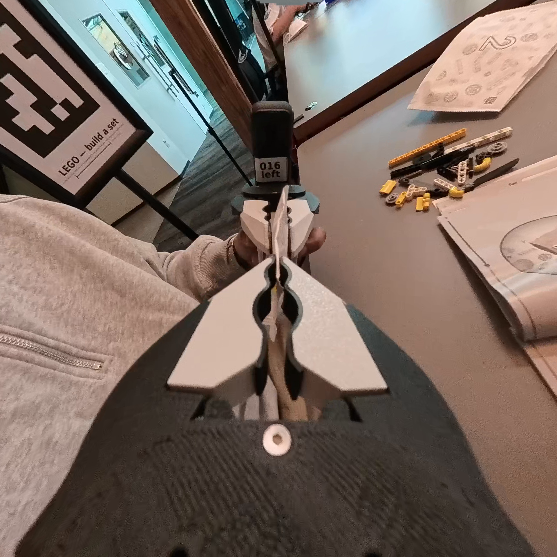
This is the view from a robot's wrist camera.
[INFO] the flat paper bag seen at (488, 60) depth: 0.351 m
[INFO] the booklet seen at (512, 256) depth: 0.211 m
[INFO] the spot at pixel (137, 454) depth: 0.048 m
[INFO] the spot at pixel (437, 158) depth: 0.329 m
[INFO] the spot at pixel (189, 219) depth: 2.697 m
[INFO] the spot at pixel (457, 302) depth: 0.232 m
